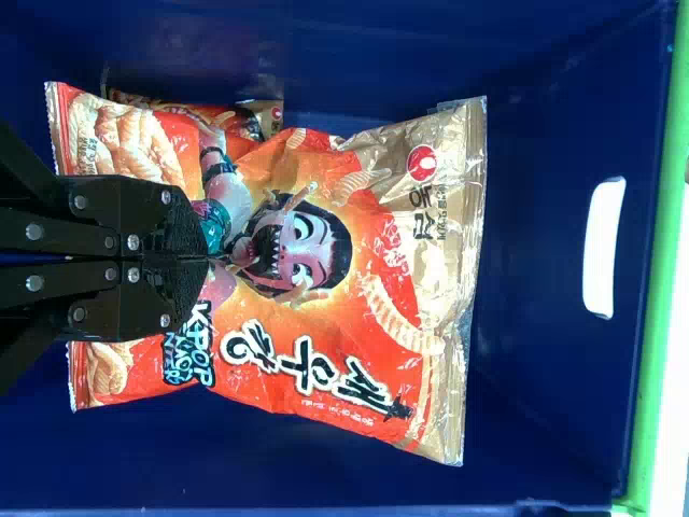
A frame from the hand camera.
**Question:** Tell me the distance from the viewpoint to the spot at (389,339). Use centimeters. Just the number.
**Answer:** 17.3

